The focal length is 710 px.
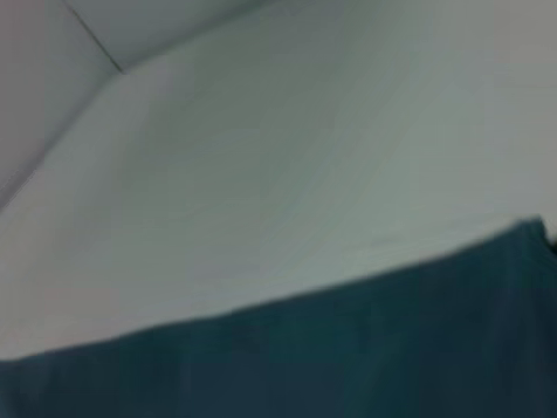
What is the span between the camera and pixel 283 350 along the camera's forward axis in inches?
17.47

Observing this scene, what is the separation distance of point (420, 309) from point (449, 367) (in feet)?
0.161

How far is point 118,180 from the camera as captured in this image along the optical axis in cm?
85.1

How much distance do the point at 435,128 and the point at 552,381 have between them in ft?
0.838

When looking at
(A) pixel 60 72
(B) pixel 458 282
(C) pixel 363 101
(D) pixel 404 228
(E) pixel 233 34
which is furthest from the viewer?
(A) pixel 60 72

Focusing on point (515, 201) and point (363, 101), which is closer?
point (515, 201)

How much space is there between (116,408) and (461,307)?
10.12 inches

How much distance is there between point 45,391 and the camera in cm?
57.6

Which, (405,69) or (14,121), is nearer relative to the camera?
(405,69)

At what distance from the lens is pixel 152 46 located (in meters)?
1.207

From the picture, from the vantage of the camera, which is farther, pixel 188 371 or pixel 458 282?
pixel 188 371

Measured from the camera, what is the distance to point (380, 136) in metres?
0.573

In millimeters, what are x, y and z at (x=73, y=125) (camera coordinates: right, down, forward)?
(-338, -137, 1168)

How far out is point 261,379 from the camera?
1.431ft

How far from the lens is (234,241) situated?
0.582 meters

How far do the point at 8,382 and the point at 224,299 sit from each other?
23.0cm

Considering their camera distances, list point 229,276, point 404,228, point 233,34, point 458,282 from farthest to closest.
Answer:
point 233,34, point 229,276, point 404,228, point 458,282

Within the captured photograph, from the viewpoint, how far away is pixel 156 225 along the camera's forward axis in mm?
694

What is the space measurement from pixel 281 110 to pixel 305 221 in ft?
0.721

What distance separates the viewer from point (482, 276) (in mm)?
393

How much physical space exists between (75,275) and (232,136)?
0.216m

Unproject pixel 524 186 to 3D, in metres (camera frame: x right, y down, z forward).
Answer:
(0.149, -0.013, 0.430)

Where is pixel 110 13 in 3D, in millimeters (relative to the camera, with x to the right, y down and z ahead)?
(-281, -328, 1189)
